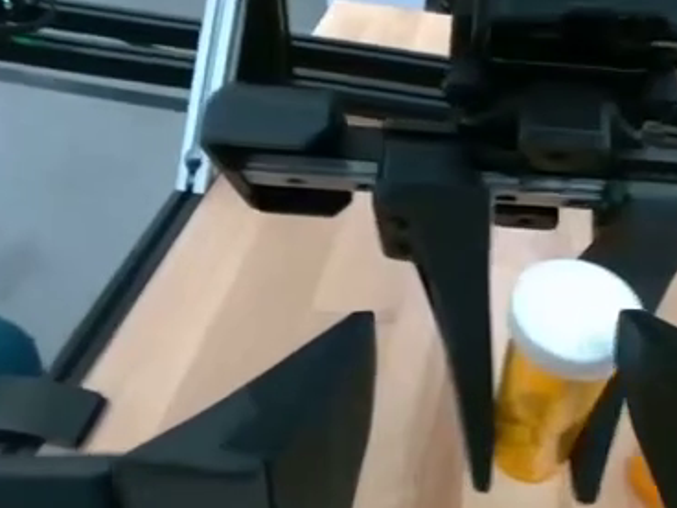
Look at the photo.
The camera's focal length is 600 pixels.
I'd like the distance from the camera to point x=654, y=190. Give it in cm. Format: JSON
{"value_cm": 14.6}
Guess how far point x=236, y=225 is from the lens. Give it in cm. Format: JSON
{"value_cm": 37.4}
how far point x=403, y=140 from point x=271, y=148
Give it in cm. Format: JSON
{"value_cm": 3.3}
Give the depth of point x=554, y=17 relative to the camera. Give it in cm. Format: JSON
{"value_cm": 10.1}
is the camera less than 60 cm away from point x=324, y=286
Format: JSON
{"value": true}
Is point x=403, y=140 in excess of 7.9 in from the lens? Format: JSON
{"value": false}
